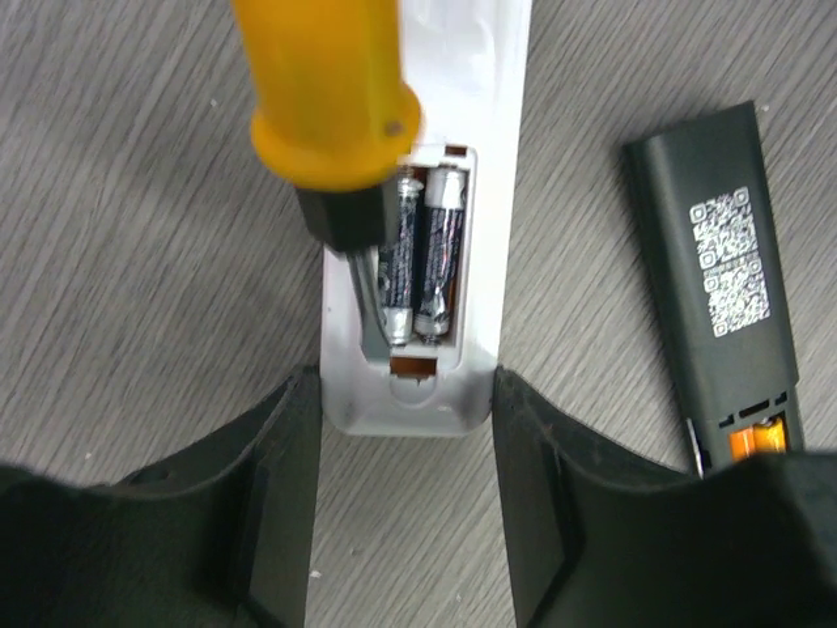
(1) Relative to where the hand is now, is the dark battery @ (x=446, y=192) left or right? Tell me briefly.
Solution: Hmm, right.
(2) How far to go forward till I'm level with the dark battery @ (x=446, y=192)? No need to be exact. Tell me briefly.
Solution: 27 millimetres along the approach axis.
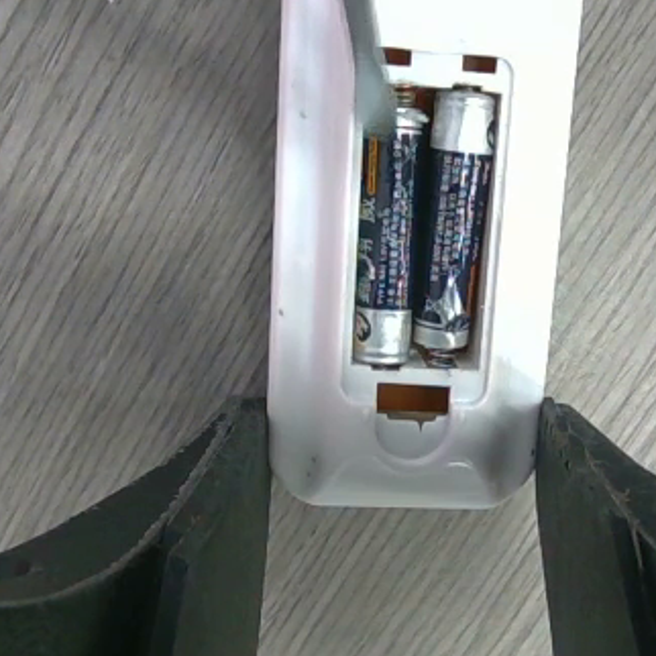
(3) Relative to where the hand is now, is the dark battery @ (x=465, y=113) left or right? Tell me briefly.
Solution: Hmm, right.
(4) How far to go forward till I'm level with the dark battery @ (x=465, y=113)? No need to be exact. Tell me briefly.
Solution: 25 millimetres along the approach axis.
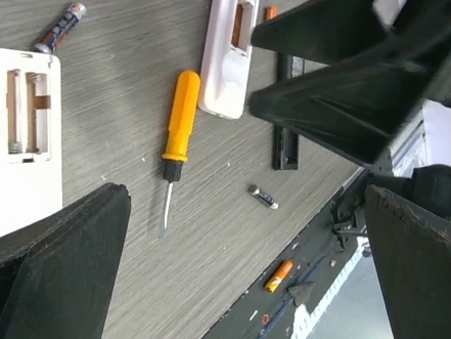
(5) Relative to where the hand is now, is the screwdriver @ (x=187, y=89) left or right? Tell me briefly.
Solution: Hmm, left.
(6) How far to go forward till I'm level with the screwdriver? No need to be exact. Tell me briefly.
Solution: 151 millimetres along the approach axis.
